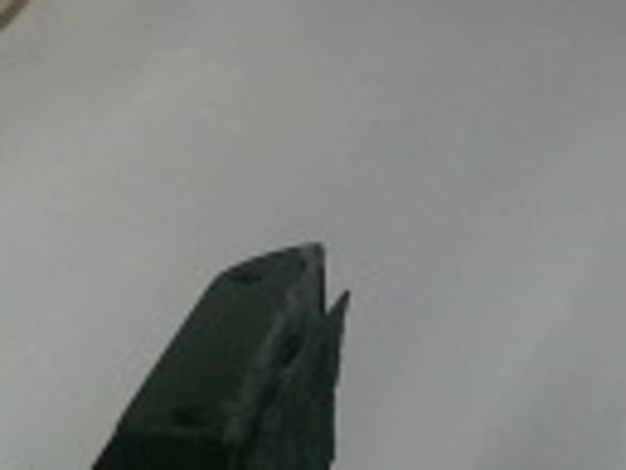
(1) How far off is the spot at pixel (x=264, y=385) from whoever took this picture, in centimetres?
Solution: 8.2
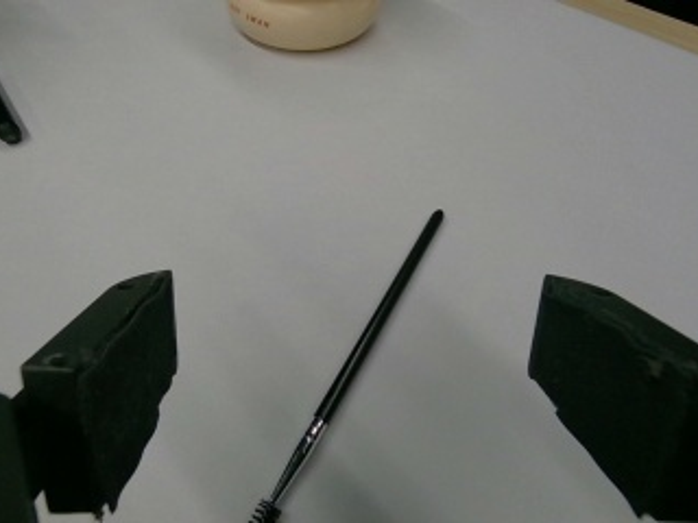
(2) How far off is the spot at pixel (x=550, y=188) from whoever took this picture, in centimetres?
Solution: 24.1
